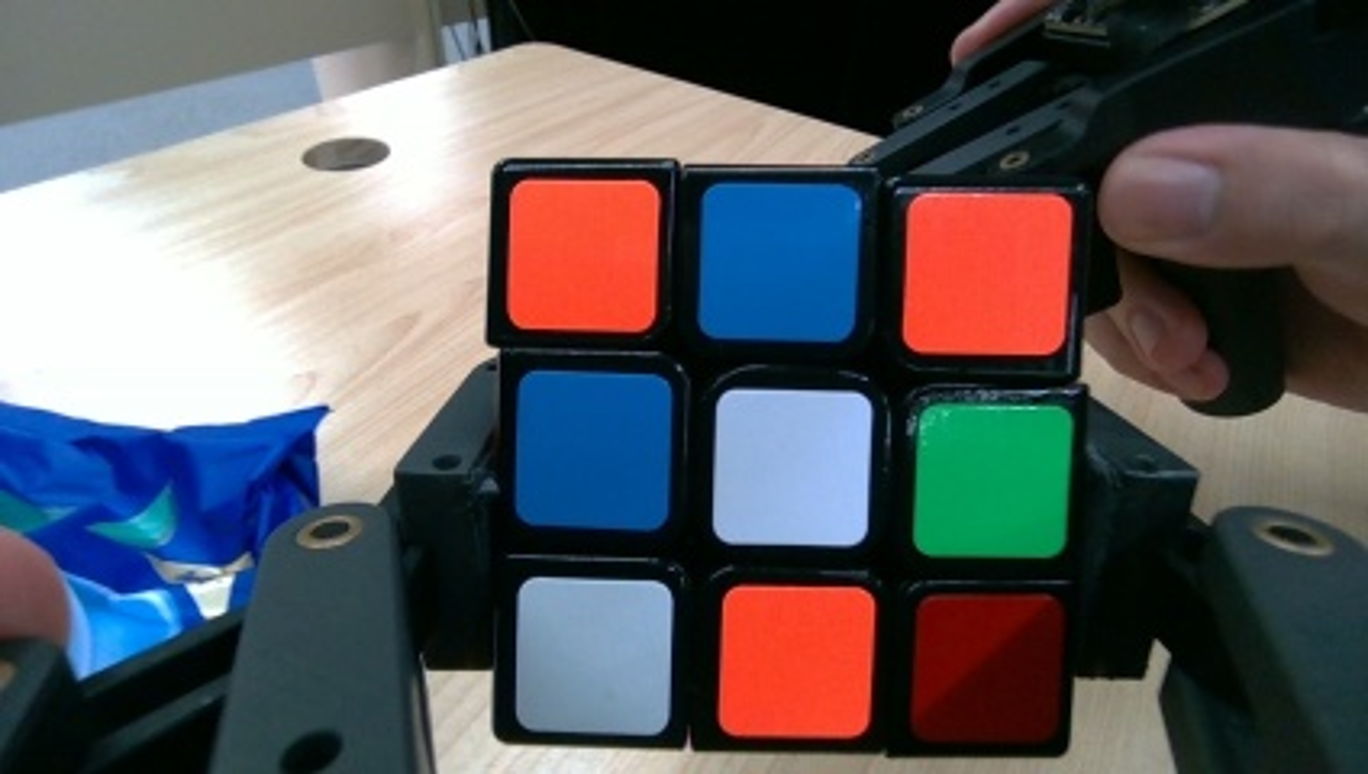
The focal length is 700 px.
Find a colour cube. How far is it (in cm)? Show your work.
Pixel: (782, 333)
Edge pixels: (497, 448), (1077, 464)
Size in the image = √((1077 − 497)² + (464 − 448)²) = 580 px
Actual size ≈ 6.0 cm
Distance = focal length × actual size / size in the image = 700 × 6.0 / 580 = 7.2 cm
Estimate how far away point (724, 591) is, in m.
0.072
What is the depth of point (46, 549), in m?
0.166
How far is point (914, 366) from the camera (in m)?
0.071
